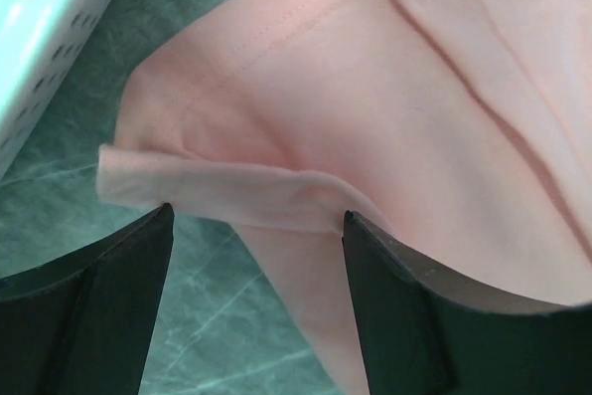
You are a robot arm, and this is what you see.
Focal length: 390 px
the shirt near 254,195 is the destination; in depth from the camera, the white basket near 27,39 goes farther
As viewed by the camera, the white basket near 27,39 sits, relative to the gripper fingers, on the left.
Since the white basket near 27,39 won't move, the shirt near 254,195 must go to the left in the image to meet it.
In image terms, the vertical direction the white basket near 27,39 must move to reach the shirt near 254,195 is down.
